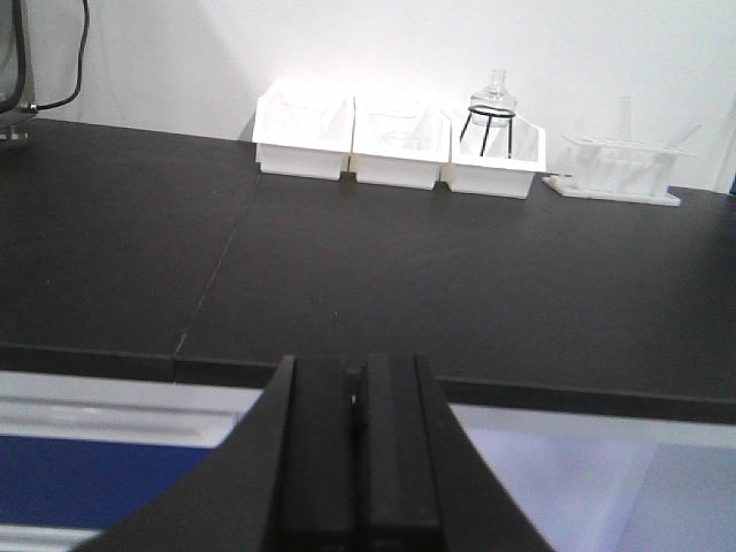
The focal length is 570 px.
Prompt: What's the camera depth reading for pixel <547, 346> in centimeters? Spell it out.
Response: fifty-one centimetres

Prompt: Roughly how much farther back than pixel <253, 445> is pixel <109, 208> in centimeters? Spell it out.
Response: sixty-one centimetres

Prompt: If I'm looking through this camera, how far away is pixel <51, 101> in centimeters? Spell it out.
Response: one hundred seven centimetres

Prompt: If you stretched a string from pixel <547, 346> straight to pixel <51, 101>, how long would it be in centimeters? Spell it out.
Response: ninety-nine centimetres

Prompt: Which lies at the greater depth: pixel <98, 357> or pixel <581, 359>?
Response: pixel <581, 359>

